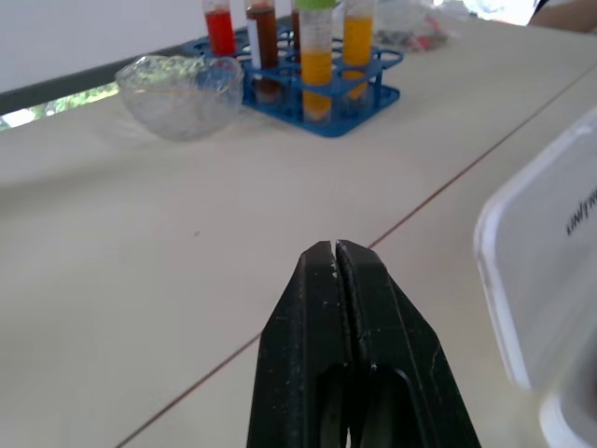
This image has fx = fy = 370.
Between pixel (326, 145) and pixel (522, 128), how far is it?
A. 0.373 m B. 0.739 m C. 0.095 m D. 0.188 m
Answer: D
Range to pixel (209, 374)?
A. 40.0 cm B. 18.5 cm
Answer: B
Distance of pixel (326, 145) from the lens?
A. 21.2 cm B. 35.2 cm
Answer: B
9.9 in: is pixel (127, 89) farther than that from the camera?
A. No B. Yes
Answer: B
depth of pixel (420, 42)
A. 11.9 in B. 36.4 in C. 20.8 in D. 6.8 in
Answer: C
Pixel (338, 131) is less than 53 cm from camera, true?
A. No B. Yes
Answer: B
